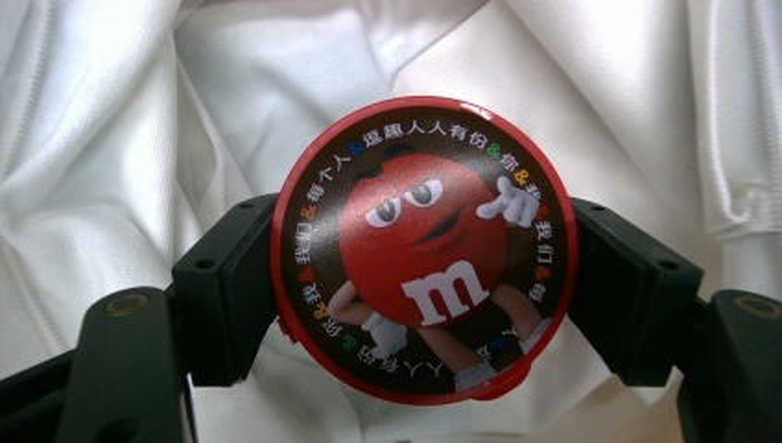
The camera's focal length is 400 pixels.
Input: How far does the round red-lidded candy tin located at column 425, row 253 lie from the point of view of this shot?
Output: About 2.9 in.
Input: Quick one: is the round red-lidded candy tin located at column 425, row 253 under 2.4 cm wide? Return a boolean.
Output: False
